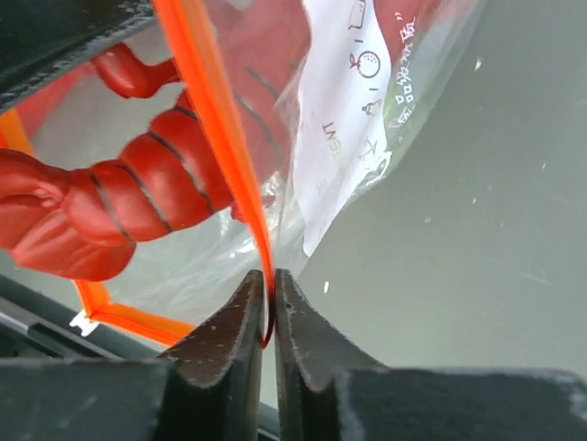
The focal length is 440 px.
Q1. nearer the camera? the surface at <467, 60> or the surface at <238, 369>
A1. The surface at <238, 369>

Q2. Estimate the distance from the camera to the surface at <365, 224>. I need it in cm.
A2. 32.2 cm

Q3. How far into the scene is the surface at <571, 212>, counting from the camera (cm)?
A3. 28.8 cm

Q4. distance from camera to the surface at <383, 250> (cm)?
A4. 32.3 cm

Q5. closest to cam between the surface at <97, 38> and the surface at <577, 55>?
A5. The surface at <97, 38>

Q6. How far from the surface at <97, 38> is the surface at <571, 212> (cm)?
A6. 29.6 cm

